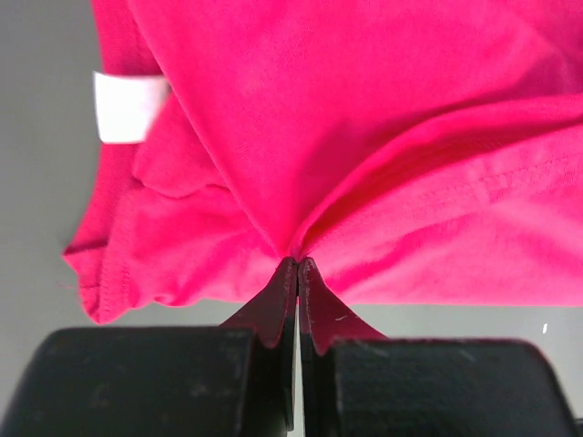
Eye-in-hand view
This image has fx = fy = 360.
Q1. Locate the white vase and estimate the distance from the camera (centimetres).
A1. I don't see any white vase in this image.

Q2. what is distance of the point at x=404, y=121 to the camera
Report lengths in centimetres. No need to be exact. Use a full sentence.
A2. The camera sees the point at x=404, y=121 at a depth of 15 centimeters.

Q3. When you look at this photo, can you tell me which of the two, the white label or the point at x=536, y=237, is positioned farther away from the camera that took it? Use a full sentence.
A3. Comparing the white label with the point at x=536, y=237, the object at greater depth is the point at x=536, y=237.

